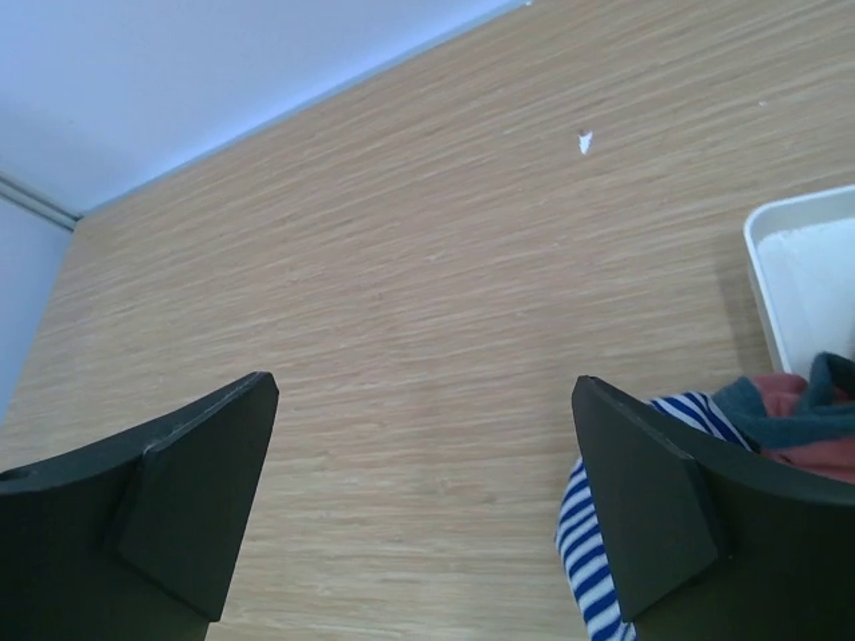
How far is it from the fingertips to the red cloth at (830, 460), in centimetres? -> 17.8 cm
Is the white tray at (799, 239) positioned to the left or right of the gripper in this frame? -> Right
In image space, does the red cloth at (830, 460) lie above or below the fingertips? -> Below
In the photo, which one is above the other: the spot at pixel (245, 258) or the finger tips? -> The spot at pixel (245, 258)
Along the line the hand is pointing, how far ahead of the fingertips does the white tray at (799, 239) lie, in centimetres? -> 14.2 cm
